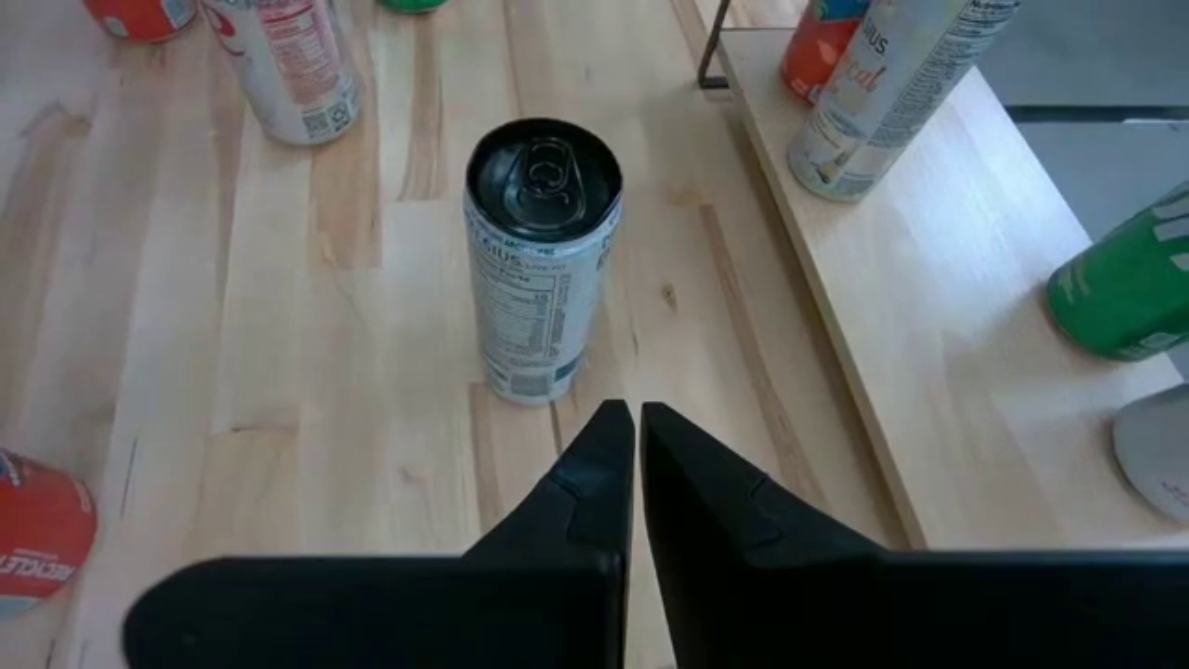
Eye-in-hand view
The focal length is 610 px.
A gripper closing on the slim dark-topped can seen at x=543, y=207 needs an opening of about 2.0 in.
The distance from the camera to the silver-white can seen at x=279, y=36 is 12.8 in.
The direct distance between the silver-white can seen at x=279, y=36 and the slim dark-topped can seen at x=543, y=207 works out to 8.9 in.
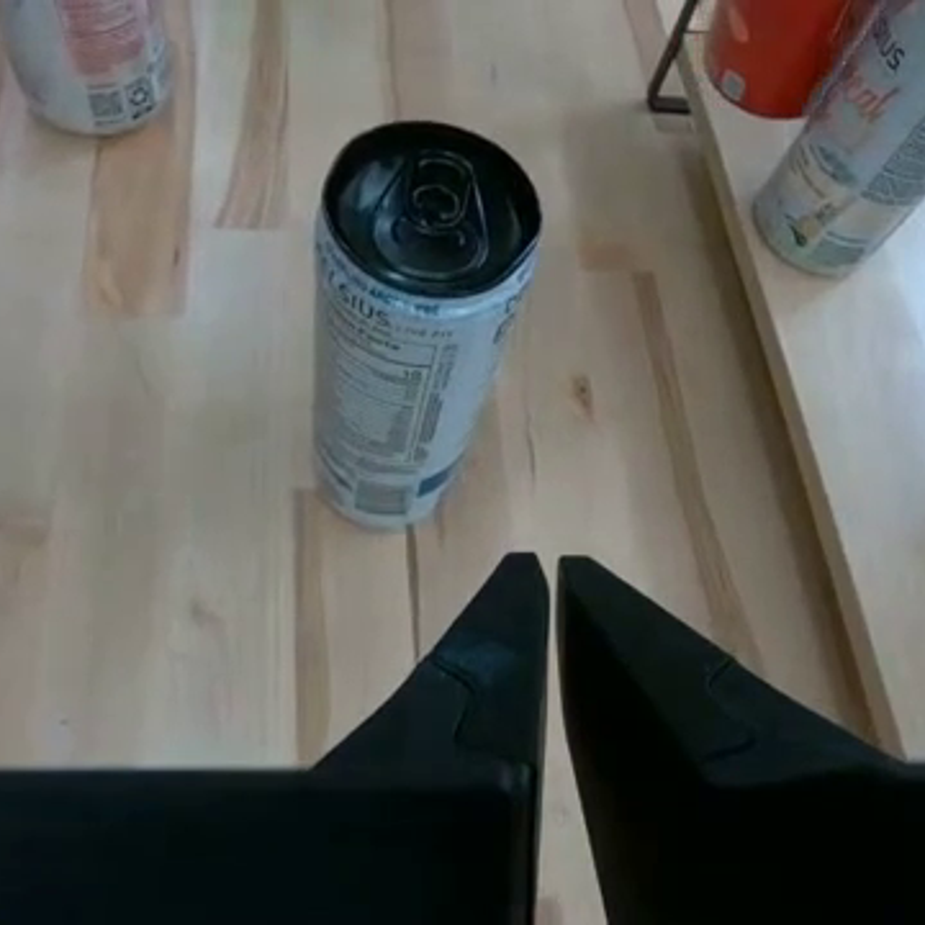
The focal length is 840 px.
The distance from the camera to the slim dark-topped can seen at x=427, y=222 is 8.0 in.
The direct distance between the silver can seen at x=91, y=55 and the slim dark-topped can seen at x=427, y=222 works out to 9.2 in.
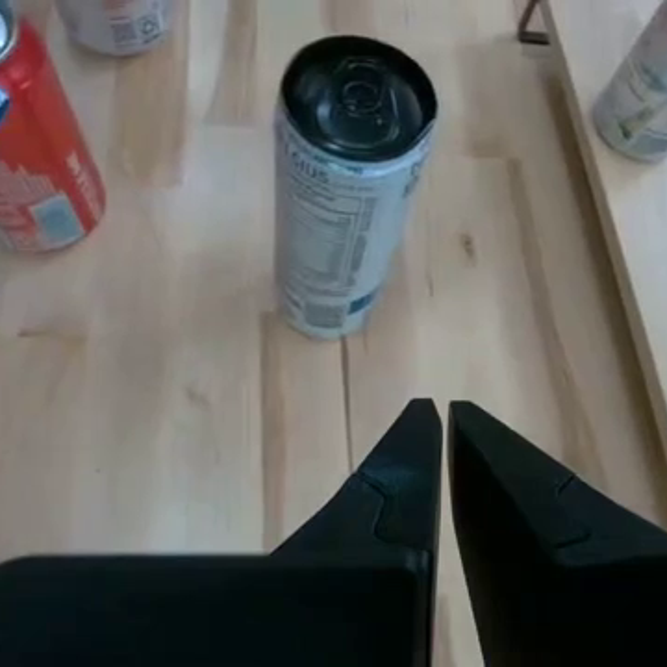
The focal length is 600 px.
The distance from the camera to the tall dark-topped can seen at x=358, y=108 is 8.0 in.
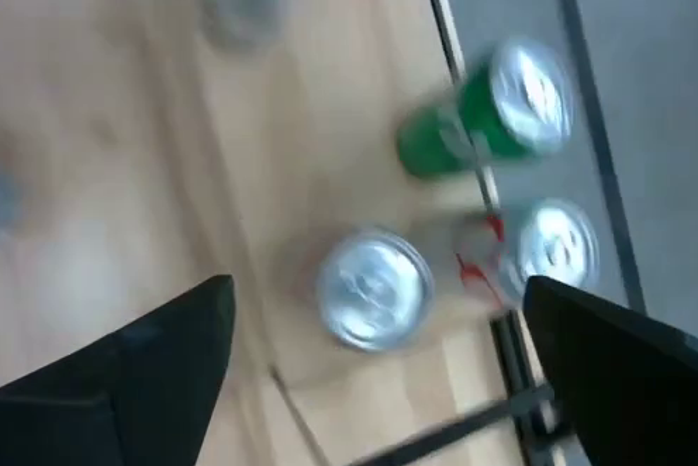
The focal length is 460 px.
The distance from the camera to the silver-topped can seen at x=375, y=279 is 8.5 in.
